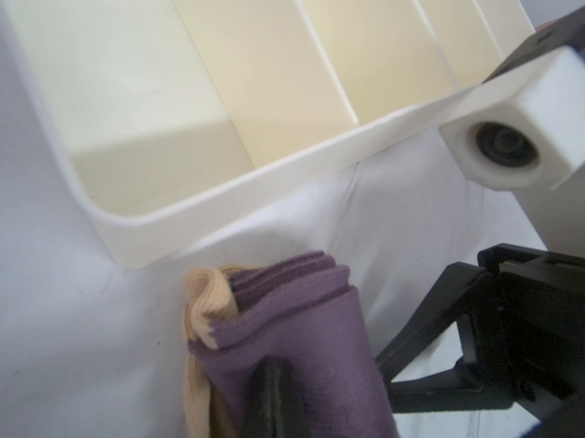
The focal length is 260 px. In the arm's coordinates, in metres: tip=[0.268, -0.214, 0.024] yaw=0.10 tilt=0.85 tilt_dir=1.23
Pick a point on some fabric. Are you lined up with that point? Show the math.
Fabric: at (298, 322)
Where the gripper would land, going straight down: (250, 366)
Gap right in the picture ≈ 0.001 m
Gap up in the picture ≈ 0.019 m
Picture right, in the arm's axes = (cos(yaw), sin(yaw)) = (cos(0.10), sin(0.10)) = (0.995, 0.100)
Picture up, in the arm's axes = (-sin(yaw), cos(yaw)) = (-0.100, 0.995)
Move = gap right × picture right + gap up × picture up = 0.001 × (0.995, 0.100) + 0.019 × (-0.100, 0.995) = (-0.001, 0.019) m
Goal = tip + move = (0.268, -0.214) + (-0.001, 0.019) = (0.267, -0.195) m
Length of the move = √((-0.001)² + 0.019²) = 0.019 m
Lined up (within 0.02 m)? 0.019 < 0.02, so yes
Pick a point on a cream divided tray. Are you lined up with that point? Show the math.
Cream divided tray: at (203, 104)
Where the gripper would land, going straight down: (250, 366)
Gap right in the picture ≈ -0.029 m
Gap up in the picture ≈ 0.113 m
Picture right, in the arm's axes = (cos(yaw), sin(yaw)) = (cos(0.10), sin(0.10)) = (0.995, 0.100)
Picture up, in the arm's axes = (-sin(yaw), cos(yaw)) = (-0.100, 0.995)
Move = gap right × picture right + gap up × picture up = -0.029 × (0.995, 0.100) + 0.113 × (-0.100, 0.995) = (-0.040, 0.110) m
Goal = tip + move = (0.268, -0.214) + (-0.040, 0.110) = (0.228, -0.104) m
Length of the move = √((-0.040)² + 0.110²) = 0.117 m
Lined up (within 0.02 m)? 0.117 ≥ 0.02, so no
